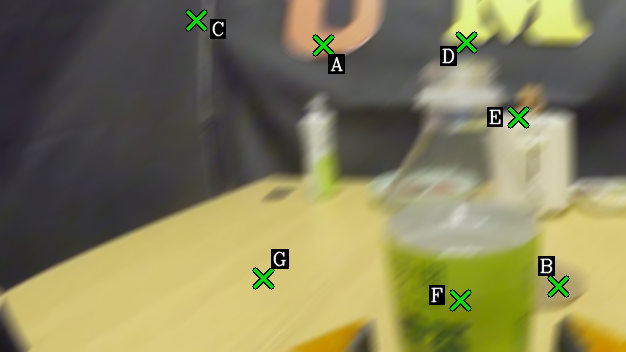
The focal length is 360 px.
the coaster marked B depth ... 0.26 m
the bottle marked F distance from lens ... 0.11 m
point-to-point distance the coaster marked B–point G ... 0.30 m
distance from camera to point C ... 1.00 m
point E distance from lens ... 0.48 m
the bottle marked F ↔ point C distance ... 1.16 m
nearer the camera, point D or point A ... Point D
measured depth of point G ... 0.39 m
